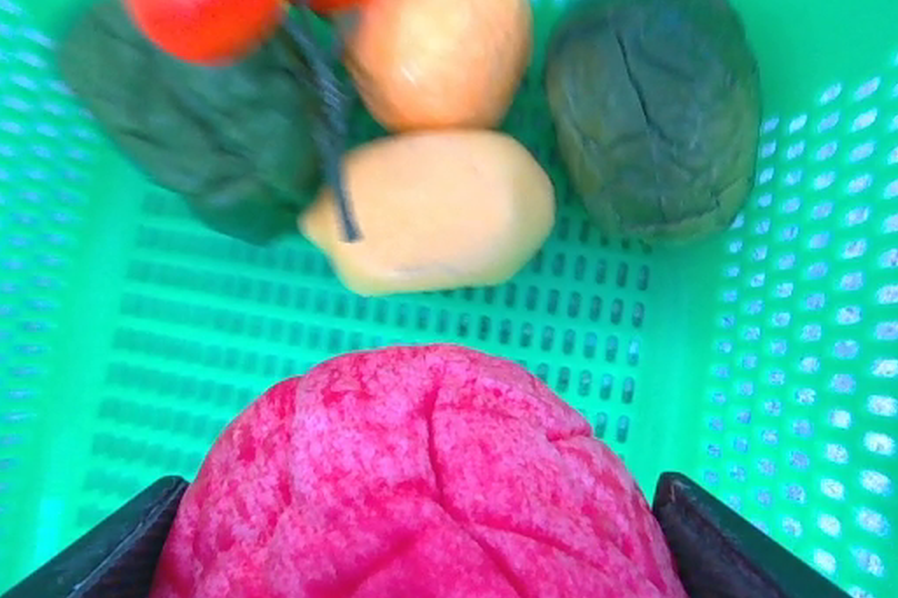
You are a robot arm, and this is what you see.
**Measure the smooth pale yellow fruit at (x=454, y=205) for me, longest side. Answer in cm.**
7.3 cm.

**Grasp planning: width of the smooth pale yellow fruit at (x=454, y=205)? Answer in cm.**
4.2 cm.

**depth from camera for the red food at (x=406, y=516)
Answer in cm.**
7.2 cm.

